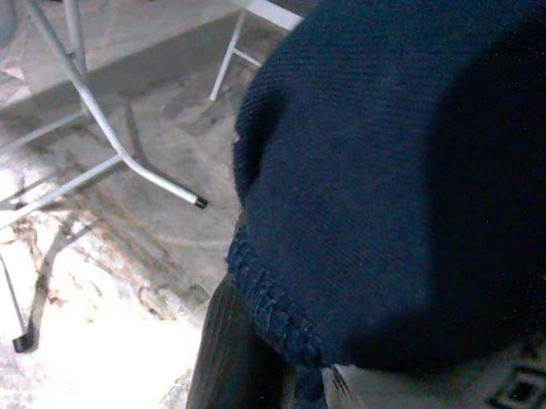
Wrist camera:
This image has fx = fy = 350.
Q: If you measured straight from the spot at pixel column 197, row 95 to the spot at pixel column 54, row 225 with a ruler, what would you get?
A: About 59.5 cm
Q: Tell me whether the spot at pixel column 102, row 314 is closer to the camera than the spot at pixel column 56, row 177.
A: Yes
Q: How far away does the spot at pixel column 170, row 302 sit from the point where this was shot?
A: About 77.2 cm
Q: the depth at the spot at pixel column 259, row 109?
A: About 6.3 cm
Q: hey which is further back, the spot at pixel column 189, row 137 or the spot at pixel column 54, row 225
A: The spot at pixel column 189, row 137
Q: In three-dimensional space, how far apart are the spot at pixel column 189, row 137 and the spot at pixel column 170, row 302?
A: About 50.3 cm
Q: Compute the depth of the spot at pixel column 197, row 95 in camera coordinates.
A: About 115.4 cm
